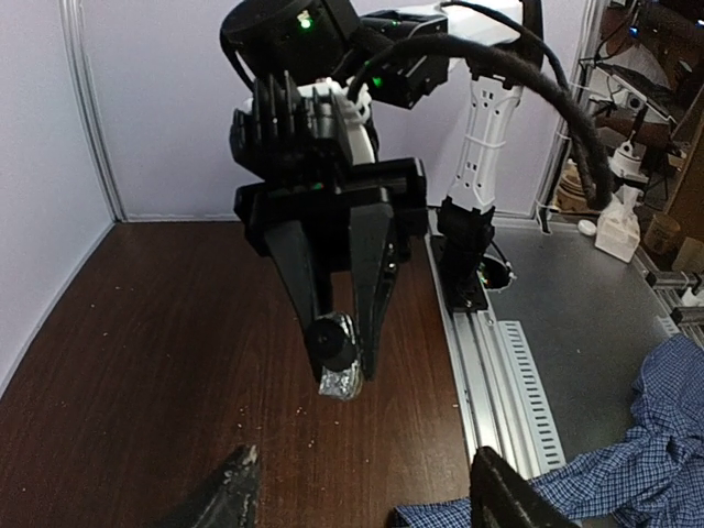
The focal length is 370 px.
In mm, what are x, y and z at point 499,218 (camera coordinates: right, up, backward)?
(314, 130, -797)

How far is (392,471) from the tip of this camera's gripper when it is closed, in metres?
0.335

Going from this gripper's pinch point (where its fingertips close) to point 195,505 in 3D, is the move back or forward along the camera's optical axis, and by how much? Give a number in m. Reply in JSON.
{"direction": "back", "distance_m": 0.033}

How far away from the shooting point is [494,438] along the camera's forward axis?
0.409 meters

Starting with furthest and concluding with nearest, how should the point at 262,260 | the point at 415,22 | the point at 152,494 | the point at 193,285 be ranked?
the point at 262,260 → the point at 193,285 → the point at 152,494 → the point at 415,22

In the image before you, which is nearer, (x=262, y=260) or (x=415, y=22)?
(x=415, y=22)

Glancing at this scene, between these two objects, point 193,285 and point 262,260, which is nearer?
point 193,285

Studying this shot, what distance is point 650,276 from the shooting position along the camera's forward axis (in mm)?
644

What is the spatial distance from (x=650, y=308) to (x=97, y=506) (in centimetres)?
95.9

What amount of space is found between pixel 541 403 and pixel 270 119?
19.25 inches

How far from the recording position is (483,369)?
49.3 cm

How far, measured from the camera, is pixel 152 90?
0.606 meters

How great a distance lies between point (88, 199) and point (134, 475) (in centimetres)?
62.7

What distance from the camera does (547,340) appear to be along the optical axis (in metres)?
0.529

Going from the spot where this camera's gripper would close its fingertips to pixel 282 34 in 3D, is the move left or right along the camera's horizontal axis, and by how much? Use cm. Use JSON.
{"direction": "left", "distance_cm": 4.1}

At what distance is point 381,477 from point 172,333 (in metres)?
0.367

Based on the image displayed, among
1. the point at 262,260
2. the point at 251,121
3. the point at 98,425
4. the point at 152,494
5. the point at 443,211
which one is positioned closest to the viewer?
the point at 251,121

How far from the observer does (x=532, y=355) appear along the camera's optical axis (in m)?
0.507

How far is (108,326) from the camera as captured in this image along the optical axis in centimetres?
51.1

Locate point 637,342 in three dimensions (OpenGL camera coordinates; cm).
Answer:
(48.5, -11.8, -52.1)

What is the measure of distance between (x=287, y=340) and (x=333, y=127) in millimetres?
445

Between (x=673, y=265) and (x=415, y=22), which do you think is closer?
(x=415, y=22)

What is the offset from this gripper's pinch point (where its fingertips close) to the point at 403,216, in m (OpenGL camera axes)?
(0.021, 0.084, -0.099)

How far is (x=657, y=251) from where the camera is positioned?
2.123m

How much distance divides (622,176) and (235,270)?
1259mm

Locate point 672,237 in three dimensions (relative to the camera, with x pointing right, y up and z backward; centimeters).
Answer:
(223.8, 27.6, -201.2)

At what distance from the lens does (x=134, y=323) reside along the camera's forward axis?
1.705 ft
